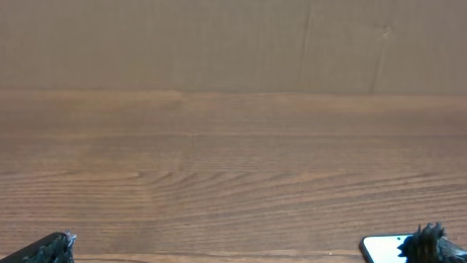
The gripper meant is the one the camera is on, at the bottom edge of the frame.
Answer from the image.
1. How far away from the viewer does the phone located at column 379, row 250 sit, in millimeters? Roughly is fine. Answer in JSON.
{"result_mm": 301}
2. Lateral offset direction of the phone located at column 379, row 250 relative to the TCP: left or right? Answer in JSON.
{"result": "right"}
